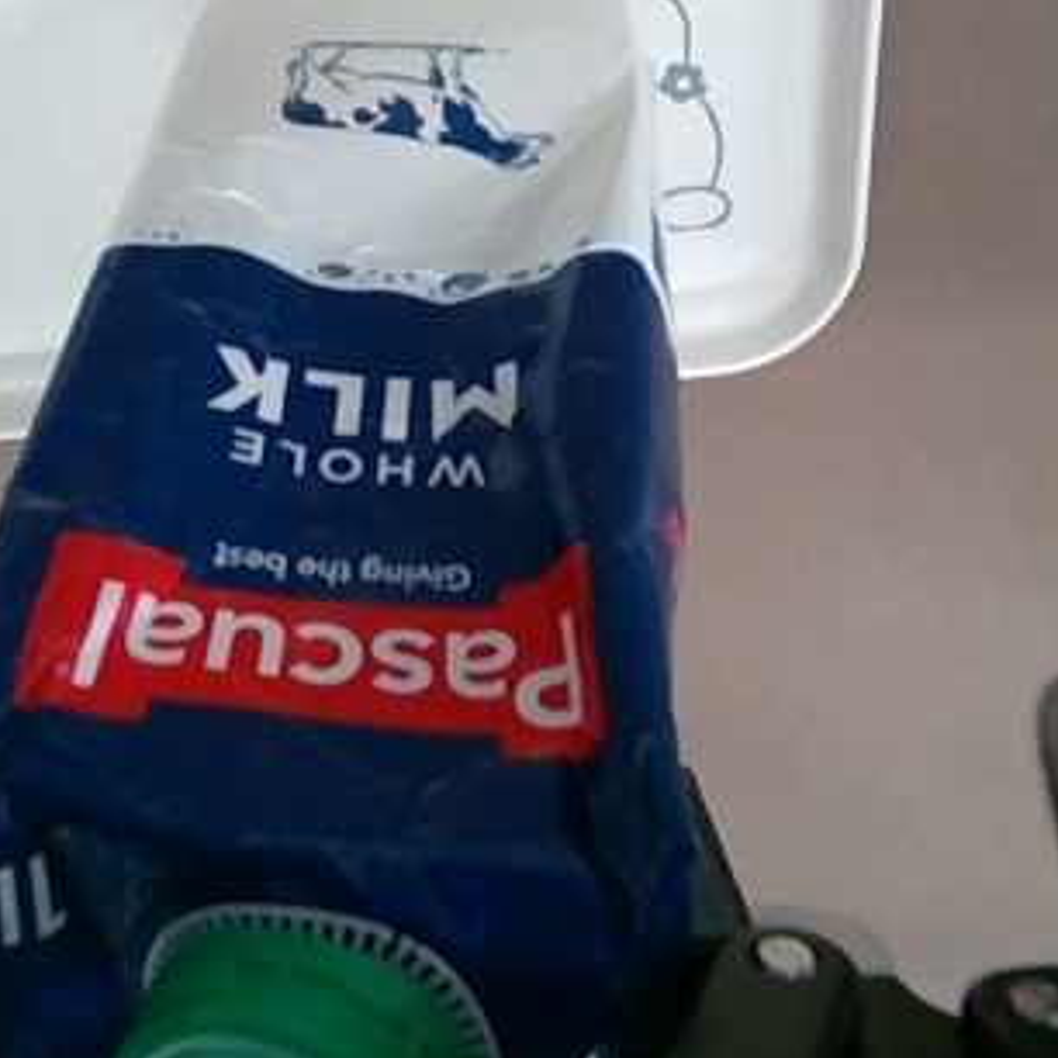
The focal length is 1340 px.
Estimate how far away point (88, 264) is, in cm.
33.2
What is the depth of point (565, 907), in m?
0.10
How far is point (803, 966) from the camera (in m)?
0.11
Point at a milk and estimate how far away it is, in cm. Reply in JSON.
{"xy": [347, 637], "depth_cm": 11.2}
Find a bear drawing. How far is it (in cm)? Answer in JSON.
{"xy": [682, 119], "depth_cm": 30.7}
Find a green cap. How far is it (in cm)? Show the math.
Location: (305, 1042)
Opposite edges: (129, 1030), (492, 1030)
Size in pixels = 492 - 129 = 363 px
Physical size ≈ 2.7 cm
Distance = focal length × physical size / size in pixels = 1340 × 2.7 / 363 = 10.0 cm
